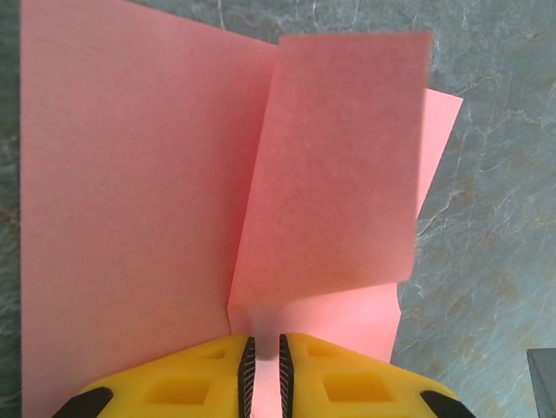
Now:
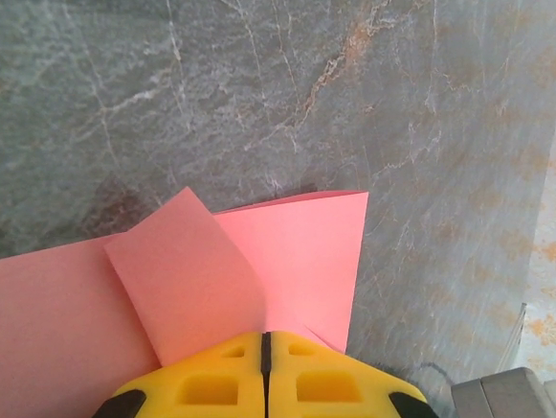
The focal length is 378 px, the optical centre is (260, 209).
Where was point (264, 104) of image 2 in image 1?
out of view
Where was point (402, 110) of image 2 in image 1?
[553, 63]
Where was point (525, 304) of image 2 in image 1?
out of view
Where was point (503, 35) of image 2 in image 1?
out of view
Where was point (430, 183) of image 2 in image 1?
[545, 166]
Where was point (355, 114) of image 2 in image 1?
[517, 31]
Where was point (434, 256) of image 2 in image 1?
[520, 252]
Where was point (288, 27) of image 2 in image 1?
out of view
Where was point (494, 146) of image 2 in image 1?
out of view
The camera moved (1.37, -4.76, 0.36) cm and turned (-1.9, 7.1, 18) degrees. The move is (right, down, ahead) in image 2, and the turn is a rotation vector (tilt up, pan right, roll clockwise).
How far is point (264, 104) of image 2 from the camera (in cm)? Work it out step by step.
Match in image 1: out of view, so can't triangulate
Estimated depth ≈ 8.4 cm
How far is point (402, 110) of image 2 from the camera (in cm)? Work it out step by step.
Match in image 1: (553, 63)
Lens distortion: small
Without the rotation = (553, 63) rotated by (1.9, -7.1, -18) degrees = (433, -12)
Parallax in y = -12 − 110 = -122 px
Pixels from centre = -12 − 209 = -221 px
Depth = (focal length × move down − pixels from centre × move ahead) ÷ parallax = (378 × (-4.76) − (-221) × 0.36) ÷ (-122) = (-1799.28 − (-79.56)) ÷ (-122) = -1719.72 ÷ (-122) = 14.1 cm
